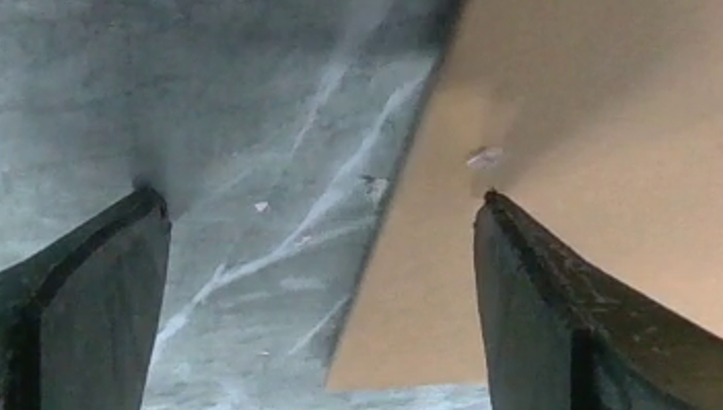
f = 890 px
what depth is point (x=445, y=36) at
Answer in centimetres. 12.8 cm
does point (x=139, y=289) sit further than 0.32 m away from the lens No
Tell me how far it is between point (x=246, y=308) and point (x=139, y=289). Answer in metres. 0.055 m
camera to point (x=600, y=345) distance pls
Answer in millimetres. 85 mm
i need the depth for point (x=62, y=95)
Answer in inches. 5.0 in
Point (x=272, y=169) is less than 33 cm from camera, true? Yes
